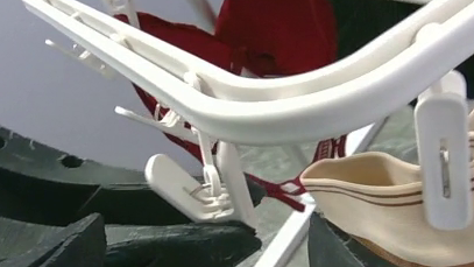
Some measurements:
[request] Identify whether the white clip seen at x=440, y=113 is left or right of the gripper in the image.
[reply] right
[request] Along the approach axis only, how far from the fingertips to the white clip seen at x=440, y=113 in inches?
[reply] 0.7
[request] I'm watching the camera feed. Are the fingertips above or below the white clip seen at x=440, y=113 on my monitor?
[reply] below
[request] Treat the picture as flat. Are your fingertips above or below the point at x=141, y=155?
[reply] below
